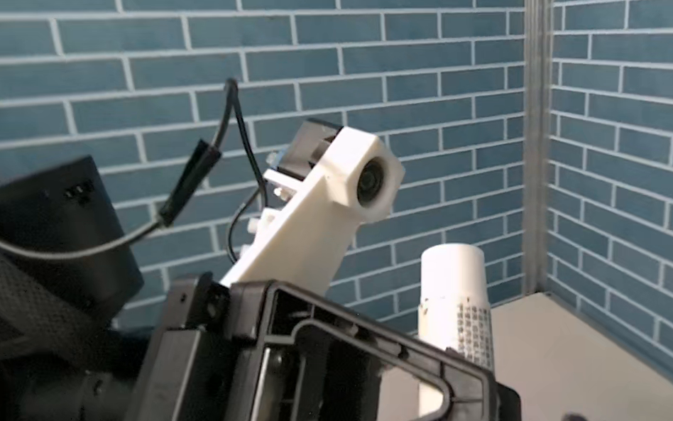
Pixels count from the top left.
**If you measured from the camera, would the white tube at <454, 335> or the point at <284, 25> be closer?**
white tube at <454, 335>

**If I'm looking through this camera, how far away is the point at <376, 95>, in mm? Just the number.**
697

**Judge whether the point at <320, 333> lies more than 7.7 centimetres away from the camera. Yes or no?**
yes

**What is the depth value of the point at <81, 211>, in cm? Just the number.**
21.5

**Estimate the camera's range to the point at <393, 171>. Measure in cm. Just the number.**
22.1

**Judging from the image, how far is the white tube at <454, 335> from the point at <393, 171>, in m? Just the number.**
0.088

